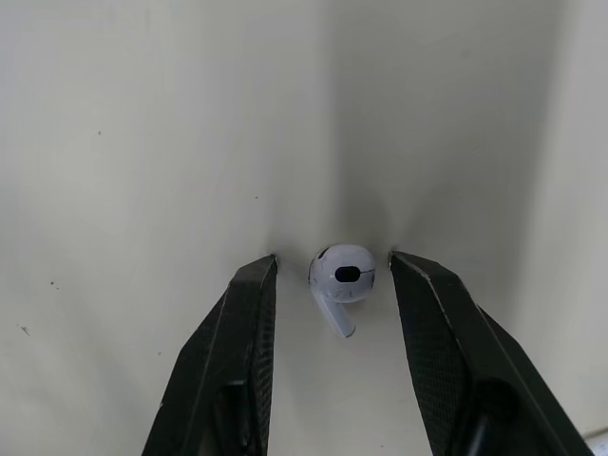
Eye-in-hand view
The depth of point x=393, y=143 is 89 mm.
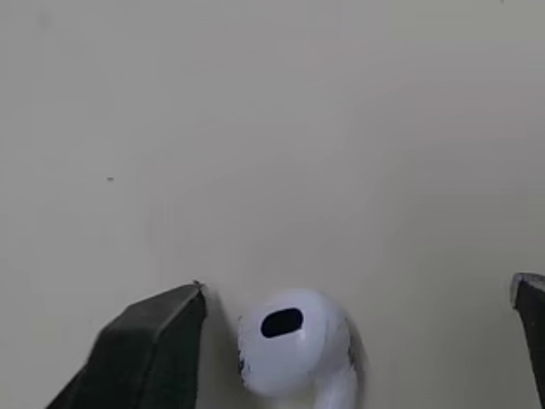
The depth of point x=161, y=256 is 109 mm.
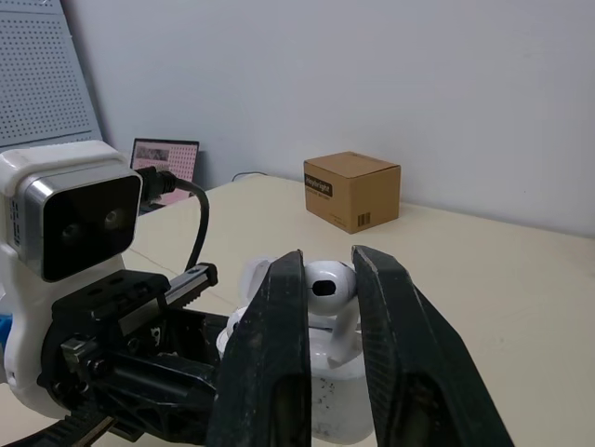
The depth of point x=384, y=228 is 579 mm.
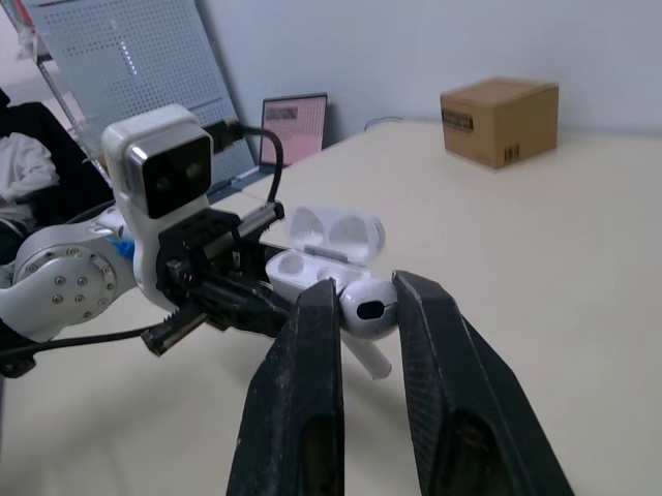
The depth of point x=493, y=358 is 68 mm.
